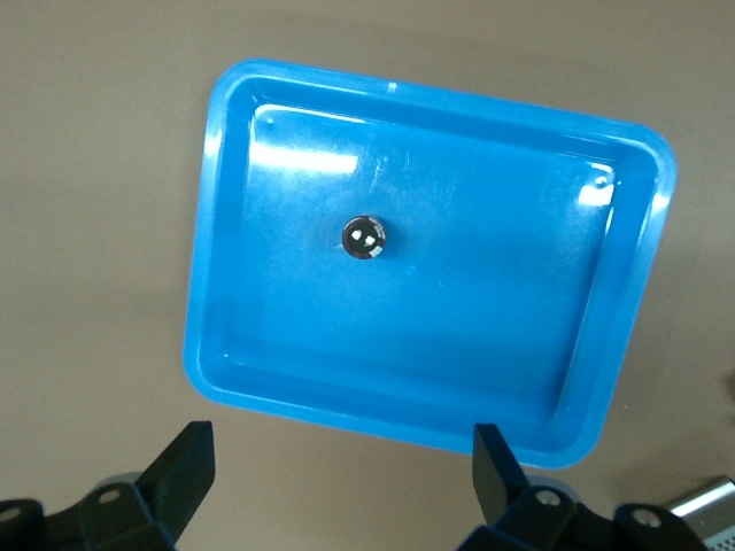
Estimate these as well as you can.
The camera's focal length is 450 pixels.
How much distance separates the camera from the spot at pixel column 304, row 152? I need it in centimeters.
I'd say 34.6 cm.
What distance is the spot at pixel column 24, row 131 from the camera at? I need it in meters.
That's 0.358 m.
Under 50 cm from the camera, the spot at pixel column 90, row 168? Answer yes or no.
yes
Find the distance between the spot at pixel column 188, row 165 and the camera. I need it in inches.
Depth: 14.0 in.
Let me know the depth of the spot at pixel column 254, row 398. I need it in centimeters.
Around 35.6 cm.
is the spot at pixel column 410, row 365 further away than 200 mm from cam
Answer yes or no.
yes
